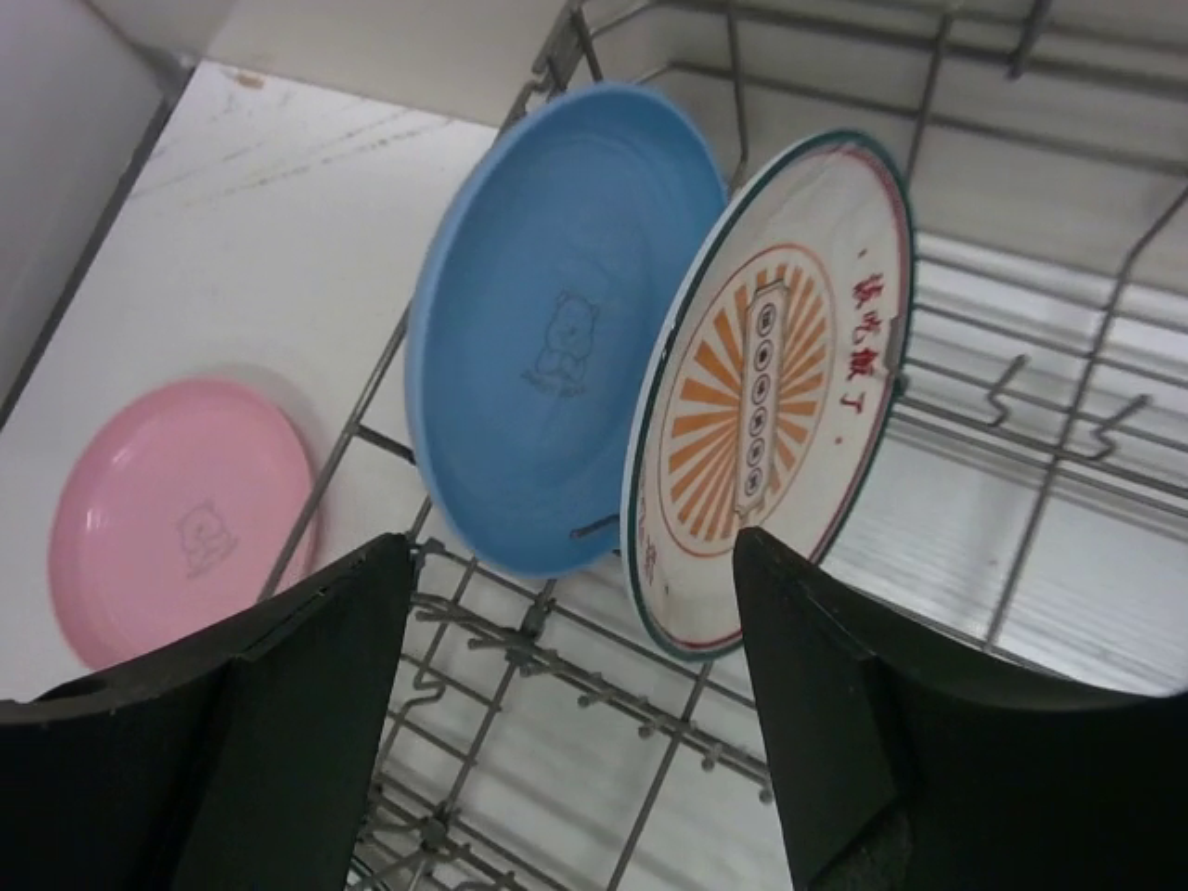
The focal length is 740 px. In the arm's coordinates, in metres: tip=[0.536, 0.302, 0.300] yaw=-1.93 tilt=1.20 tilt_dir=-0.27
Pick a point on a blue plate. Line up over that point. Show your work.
Blue plate: at (555, 351)
Going straight down, the gripper lands at: (640, 593)
Offset right in the picture ≈ -0.033 m
Offset up in the picture ≈ 0.092 m
Picture right, in the arm's axes = (cos(yaw), sin(yaw)) = (cos(-1.93), sin(-1.93)) = (-0.352, -0.936)
Picture up, in the arm's axes = (-sin(yaw), cos(yaw)) = (0.936, -0.352)
Move = offset right × picture right + offset up × picture up = -0.033 × (-0.352, -0.936) + 0.092 × (0.936, -0.352) = (0.098, -0.001) m
New position = tip + move = (0.536, 0.302) + (0.098, -0.001) = (0.634, 0.301) m
Length of the move = √(0.098² + (-0.001)²) = 0.098 m
Lined up before the move (within 0.02 m)? 0.098 ≥ 0.02, so no
